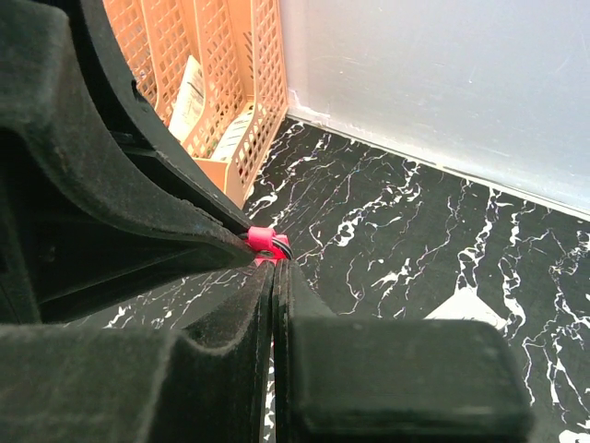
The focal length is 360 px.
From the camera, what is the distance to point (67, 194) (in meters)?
0.061

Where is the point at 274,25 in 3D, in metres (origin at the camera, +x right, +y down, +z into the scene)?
(-0.032, -0.299, 0.540)

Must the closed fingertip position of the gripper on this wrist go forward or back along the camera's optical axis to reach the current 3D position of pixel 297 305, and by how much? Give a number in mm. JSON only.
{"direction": "back", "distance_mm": 57}

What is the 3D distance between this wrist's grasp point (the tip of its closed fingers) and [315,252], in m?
0.332

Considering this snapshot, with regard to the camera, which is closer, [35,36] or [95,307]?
[35,36]

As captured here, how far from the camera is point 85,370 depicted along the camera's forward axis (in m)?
0.031

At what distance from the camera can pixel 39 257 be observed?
0.085 metres

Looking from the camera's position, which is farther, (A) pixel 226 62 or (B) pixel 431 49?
(A) pixel 226 62

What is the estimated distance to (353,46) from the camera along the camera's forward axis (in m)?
0.537

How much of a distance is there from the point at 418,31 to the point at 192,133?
1.111 feet

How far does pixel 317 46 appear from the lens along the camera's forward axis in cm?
57.1

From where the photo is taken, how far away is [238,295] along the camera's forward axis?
0.100m

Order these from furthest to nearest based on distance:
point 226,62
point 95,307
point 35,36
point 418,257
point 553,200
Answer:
point 226,62
point 553,200
point 418,257
point 95,307
point 35,36

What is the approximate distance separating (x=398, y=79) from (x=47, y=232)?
53.6 cm

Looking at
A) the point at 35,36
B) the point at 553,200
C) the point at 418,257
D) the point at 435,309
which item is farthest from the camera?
the point at 553,200

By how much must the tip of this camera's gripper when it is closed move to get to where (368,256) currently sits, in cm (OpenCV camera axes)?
(10.2, 2.3, 31.9)

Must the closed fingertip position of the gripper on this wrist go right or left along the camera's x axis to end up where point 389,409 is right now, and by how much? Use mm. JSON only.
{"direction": "right", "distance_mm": 16}

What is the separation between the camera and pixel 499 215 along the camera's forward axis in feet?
1.610

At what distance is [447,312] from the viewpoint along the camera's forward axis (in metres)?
0.378

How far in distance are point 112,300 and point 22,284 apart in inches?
1.65

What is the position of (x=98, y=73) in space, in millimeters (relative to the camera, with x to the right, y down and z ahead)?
(-41, -31, 75)

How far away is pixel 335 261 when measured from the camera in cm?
46.8

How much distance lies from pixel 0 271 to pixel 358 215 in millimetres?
461

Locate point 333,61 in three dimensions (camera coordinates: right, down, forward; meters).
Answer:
(0.059, -0.259, 0.572)

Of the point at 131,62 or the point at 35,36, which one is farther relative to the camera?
the point at 131,62

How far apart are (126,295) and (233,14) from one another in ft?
1.866

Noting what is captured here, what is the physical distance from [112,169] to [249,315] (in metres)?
0.043
